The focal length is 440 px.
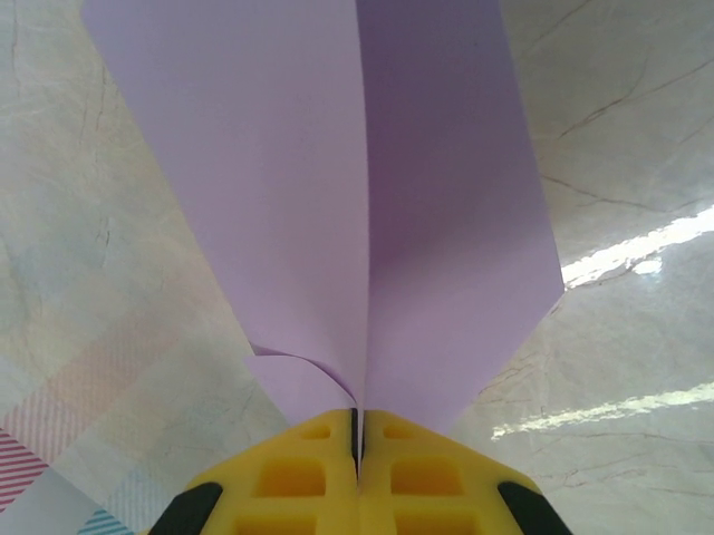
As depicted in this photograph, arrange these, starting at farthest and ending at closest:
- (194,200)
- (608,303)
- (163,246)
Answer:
(163,246) > (194,200) > (608,303)

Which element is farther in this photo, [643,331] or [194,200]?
[194,200]

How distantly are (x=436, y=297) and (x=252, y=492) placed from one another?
66 millimetres

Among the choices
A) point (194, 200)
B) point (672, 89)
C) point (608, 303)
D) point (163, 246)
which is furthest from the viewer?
point (163, 246)

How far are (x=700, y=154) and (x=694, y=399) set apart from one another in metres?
0.062

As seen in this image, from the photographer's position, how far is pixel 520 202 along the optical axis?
0.302 feet

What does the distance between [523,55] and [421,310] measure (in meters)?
0.064

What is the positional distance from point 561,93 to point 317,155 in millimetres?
52

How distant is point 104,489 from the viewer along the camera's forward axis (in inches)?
18.73

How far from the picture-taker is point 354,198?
0.342 feet

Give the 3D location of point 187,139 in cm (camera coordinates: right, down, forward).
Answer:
(-4.5, -3.6, 12.0)

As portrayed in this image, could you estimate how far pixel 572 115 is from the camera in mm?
80

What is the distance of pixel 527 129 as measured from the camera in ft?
0.276

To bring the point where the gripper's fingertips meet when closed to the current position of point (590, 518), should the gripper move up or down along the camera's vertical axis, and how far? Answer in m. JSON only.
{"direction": "down", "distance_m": 0.049}

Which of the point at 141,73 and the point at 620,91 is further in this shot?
the point at 141,73

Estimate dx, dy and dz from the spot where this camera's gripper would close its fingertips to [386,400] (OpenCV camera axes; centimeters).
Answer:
(1.0, 0.8, 5.1)

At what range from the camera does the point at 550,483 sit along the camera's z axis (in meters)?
0.144

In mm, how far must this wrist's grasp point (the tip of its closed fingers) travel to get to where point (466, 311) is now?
42

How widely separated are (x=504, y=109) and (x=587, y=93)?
14mm

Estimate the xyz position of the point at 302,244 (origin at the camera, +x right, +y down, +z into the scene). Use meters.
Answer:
(-0.013, -0.007, 0.121)

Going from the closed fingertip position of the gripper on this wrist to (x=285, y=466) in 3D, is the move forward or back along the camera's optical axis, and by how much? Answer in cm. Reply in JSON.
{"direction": "back", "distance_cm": 2.2}

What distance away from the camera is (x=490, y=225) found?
9.6 centimetres

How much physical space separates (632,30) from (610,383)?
0.082 metres

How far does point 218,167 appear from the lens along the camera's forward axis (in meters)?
0.121

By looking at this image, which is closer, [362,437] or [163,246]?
[362,437]

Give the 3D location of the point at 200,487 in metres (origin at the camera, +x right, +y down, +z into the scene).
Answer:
(-0.022, 0.031, 0.062)

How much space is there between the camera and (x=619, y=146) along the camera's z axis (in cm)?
7.9
